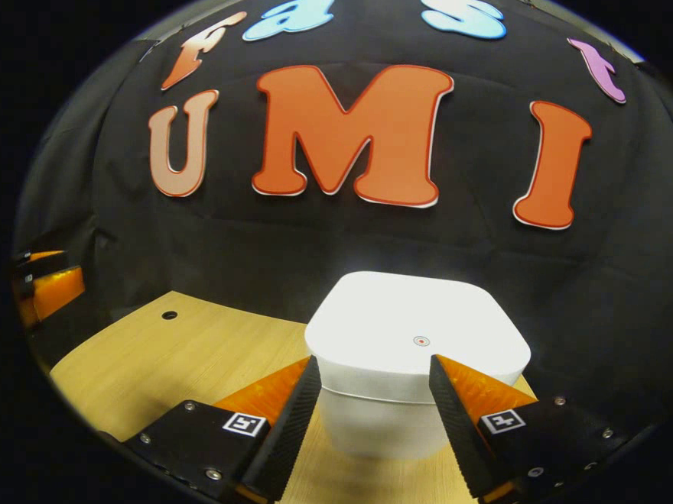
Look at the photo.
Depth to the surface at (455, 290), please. It's about 11.4 inches away.
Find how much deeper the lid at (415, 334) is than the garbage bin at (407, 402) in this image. Estimated 1.6 inches.
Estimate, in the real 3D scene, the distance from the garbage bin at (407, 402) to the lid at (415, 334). The distance is about 2.7 inches.
